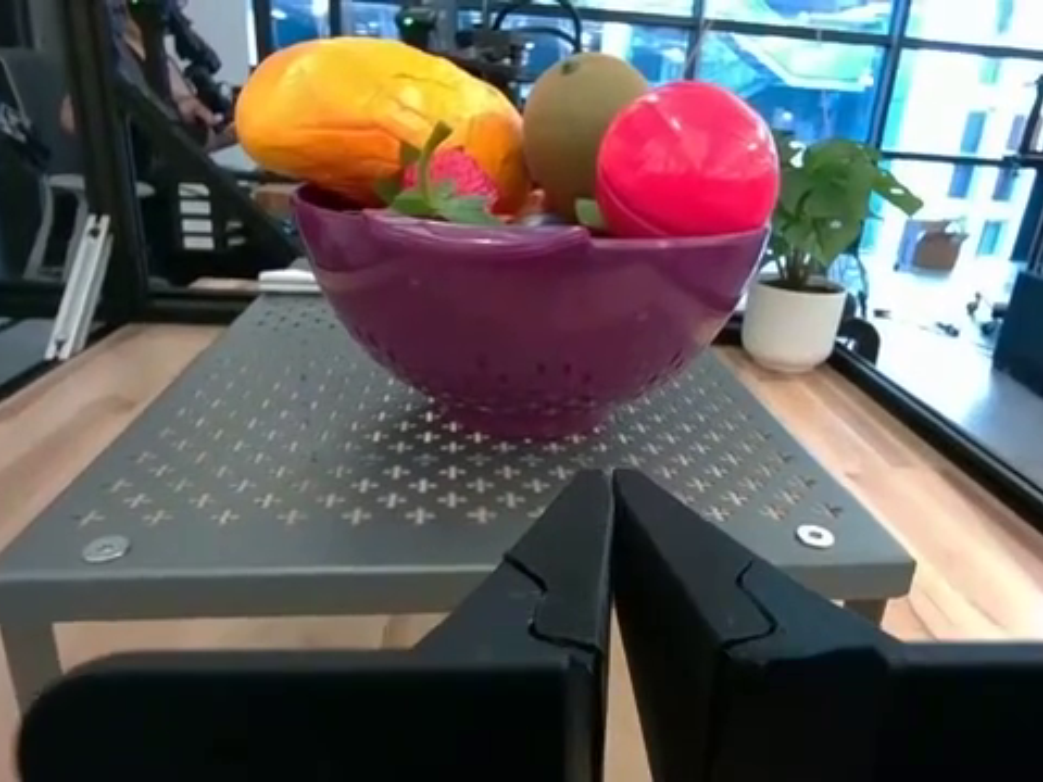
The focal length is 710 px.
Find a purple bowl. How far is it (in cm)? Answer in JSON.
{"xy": [533, 322], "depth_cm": 16.4}
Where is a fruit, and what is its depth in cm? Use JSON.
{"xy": [592, 83], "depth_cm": 22.9}
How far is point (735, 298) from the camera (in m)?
0.200
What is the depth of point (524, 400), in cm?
18.7
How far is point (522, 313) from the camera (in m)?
0.162
